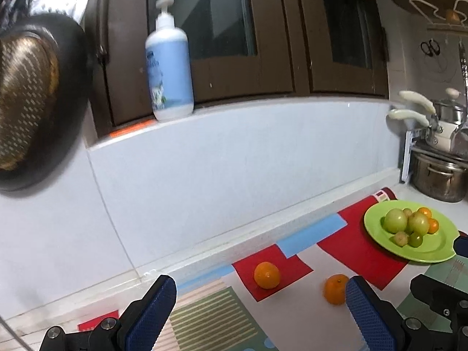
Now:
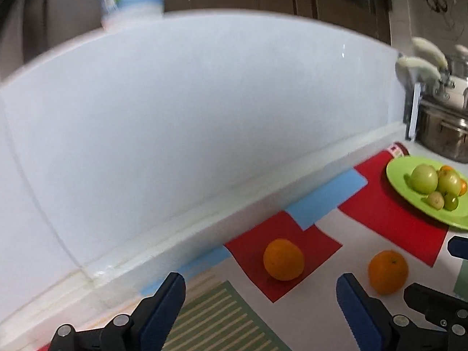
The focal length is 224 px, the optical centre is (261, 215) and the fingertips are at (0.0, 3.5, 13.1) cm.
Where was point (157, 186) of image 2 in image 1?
[191, 223]
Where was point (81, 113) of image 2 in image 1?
[145, 176]
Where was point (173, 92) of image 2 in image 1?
[202, 166]
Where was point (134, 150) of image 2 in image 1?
[178, 200]
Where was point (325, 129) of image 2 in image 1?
[316, 183]
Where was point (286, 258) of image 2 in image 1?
[268, 275]
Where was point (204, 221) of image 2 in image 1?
[219, 247]
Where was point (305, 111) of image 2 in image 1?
[297, 172]
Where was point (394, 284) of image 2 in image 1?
[339, 298]
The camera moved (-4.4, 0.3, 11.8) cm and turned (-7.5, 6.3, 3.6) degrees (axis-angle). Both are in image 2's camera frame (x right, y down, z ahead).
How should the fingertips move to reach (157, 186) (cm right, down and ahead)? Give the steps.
Same point in image 1: (191, 223)
Lens distortion: too large to triangulate
Estimated depth ≈ 18.6 cm
Right of the camera ≈ -9.4 cm
Down from the camera ≈ -2.6 cm
From the fingertips = (right, down, depth) - fingertips = (-9.4, -2.6, 18.6) - (0.0, 3.5, 13.1) = (-9.4, -6.1, 5.5) cm
Between the fingers? no
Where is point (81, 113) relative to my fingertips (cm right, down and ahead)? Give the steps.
Same point in image 1: (145, 176)
Lens distortion: too large to triangulate
Estimated depth ≈ 11.3 cm
Right of the camera ≈ -13.4 cm
Down from the camera ≈ -7.6 cm
From the fingertips = (right, down, depth) - fingertips = (-13.4, -7.6, 11.3) - (0.0, 3.5, 13.1) = (-13.4, -11.1, -1.8) cm
Between the fingers? no
